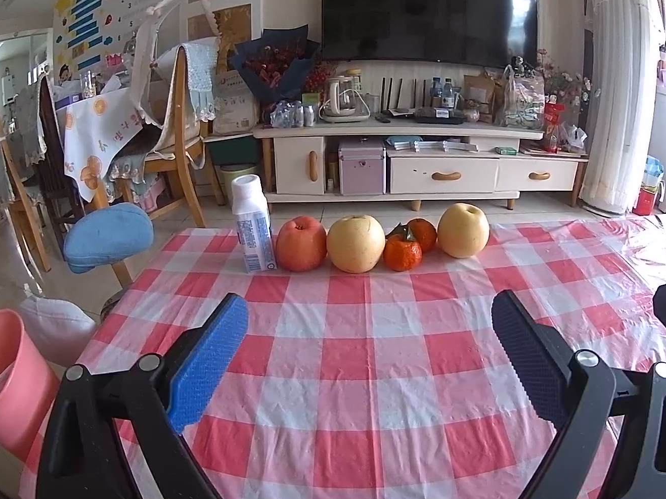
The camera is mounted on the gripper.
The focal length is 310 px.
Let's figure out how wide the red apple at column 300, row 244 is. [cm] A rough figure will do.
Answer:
about 7 cm
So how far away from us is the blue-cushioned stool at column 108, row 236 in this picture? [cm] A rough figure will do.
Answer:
about 55 cm
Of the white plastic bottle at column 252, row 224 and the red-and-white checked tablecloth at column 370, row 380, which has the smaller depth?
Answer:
the red-and-white checked tablecloth
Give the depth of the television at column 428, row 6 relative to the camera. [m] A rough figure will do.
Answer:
about 1.37 m
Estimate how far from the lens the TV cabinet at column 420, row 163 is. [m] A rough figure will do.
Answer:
about 1.45 m
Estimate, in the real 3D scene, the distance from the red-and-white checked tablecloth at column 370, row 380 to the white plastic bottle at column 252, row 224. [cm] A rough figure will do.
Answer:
about 24 cm
